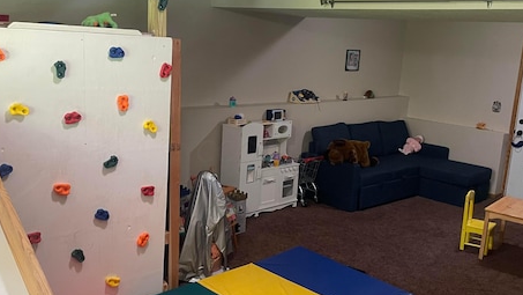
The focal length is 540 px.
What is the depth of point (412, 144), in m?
7.52
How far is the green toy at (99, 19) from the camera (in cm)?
339.1
